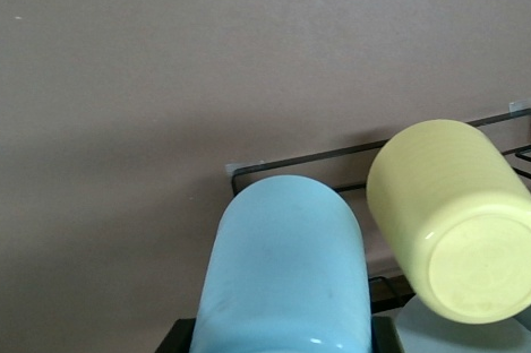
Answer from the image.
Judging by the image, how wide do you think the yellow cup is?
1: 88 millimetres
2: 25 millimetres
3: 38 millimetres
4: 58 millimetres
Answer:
4
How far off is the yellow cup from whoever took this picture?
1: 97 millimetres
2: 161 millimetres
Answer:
2
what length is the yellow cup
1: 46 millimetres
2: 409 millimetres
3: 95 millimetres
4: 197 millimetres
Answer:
3
